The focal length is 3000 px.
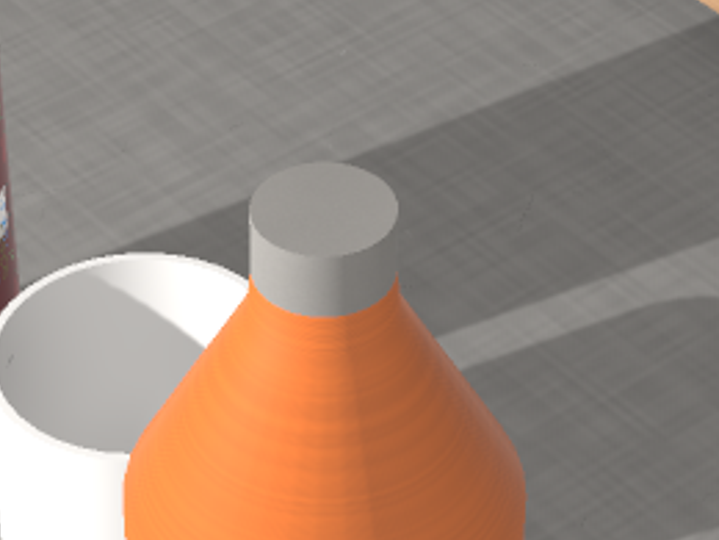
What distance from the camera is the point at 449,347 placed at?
1.04 m

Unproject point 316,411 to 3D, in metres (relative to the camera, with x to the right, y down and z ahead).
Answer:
(-0.009, 0.029, 0.611)

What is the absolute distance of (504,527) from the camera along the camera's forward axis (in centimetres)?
64.0

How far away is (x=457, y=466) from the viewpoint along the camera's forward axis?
2.061 feet

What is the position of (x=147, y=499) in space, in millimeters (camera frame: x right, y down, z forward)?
(-45, 49, 639)

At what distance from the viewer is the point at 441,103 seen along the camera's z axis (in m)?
1.14

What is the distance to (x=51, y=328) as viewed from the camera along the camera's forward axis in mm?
919

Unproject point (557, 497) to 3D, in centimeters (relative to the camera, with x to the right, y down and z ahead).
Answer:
(6.4, 7.4, 98.2)

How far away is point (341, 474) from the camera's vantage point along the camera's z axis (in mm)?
614

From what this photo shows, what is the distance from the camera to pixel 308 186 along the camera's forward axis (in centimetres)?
60.9

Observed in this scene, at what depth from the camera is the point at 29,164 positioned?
111.2cm

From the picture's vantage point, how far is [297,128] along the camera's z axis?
3.705 feet
